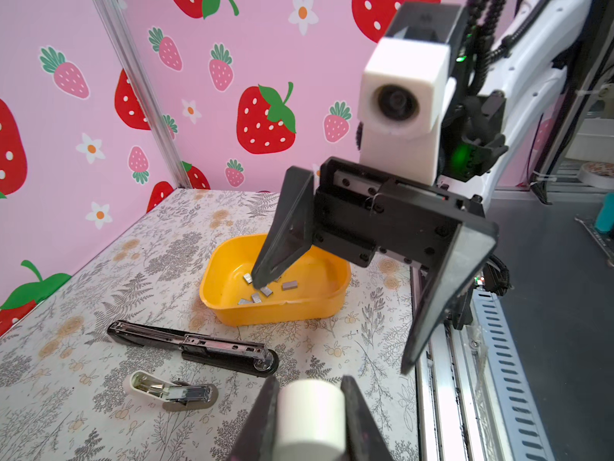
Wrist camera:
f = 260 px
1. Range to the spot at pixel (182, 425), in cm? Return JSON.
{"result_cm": 32.8}
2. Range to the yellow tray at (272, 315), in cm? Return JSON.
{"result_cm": 40.6}
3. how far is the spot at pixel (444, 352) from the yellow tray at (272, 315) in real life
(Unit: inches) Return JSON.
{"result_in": 10.2}
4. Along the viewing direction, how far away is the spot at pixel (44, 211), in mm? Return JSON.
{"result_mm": 555}
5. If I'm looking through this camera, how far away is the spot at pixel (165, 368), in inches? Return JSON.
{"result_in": 15.4}
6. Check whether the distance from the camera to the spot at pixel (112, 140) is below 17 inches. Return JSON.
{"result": false}
